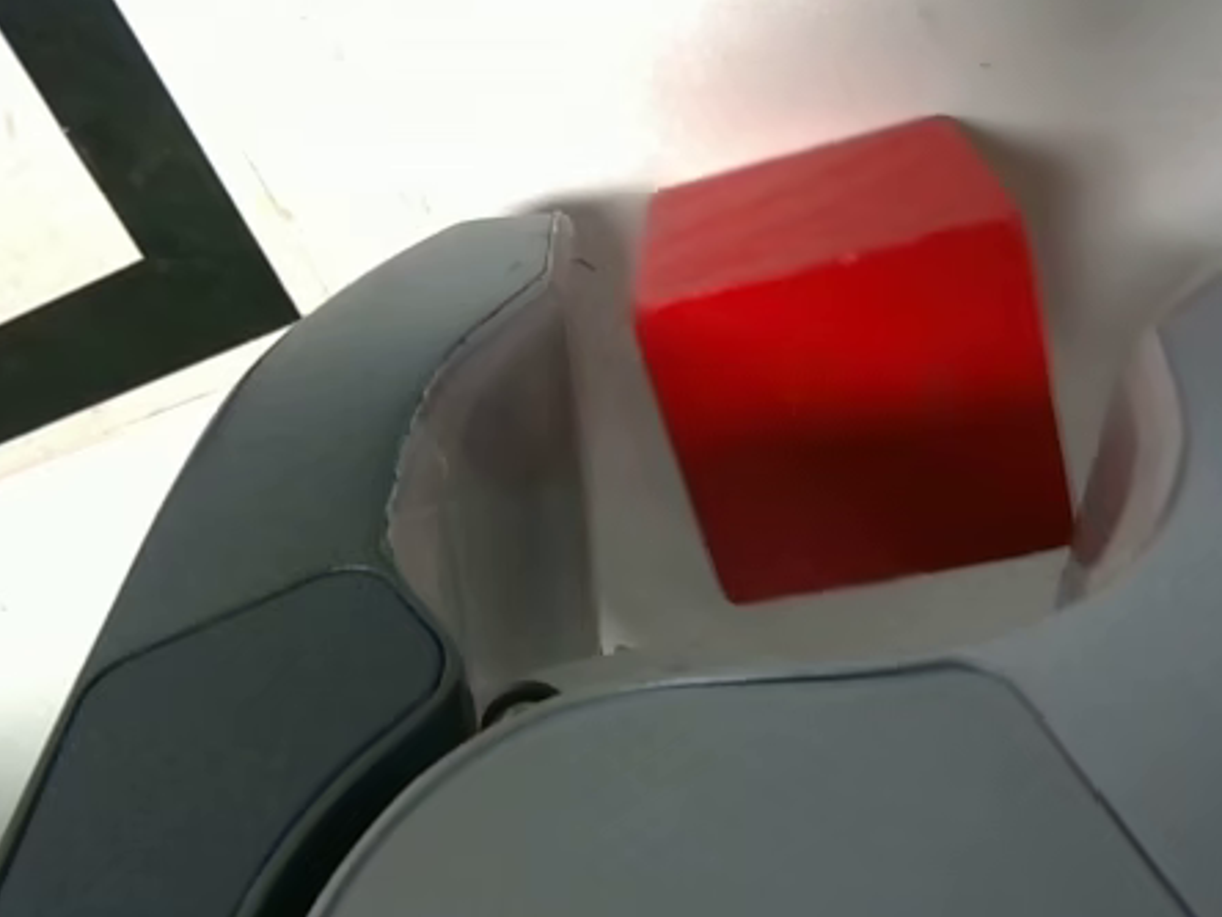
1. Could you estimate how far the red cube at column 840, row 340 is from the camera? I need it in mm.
108 millimetres.
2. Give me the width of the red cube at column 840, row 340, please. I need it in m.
0.039 metres.
